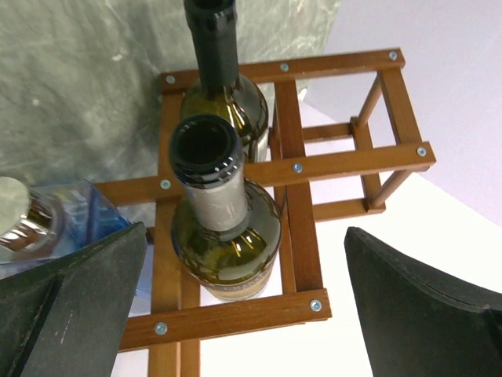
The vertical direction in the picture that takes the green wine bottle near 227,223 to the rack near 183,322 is down.
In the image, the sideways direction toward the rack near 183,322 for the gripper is left.
